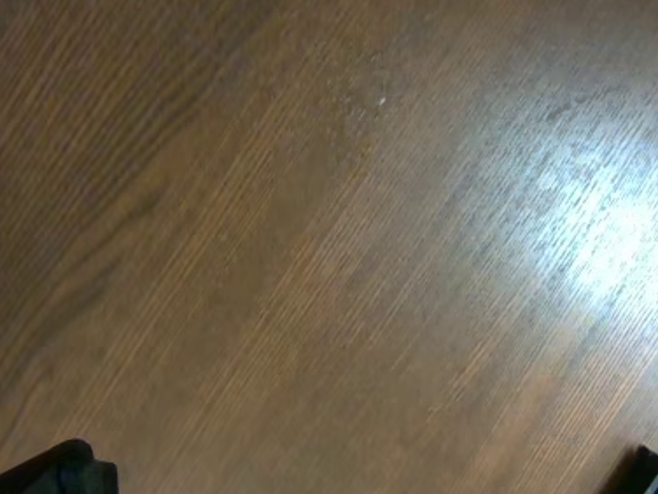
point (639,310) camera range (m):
0.317
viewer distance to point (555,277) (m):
0.306
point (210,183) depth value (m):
0.274
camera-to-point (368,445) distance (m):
0.307
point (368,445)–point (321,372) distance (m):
0.052
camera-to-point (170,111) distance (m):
0.267
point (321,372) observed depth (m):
0.297
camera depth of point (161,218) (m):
0.274
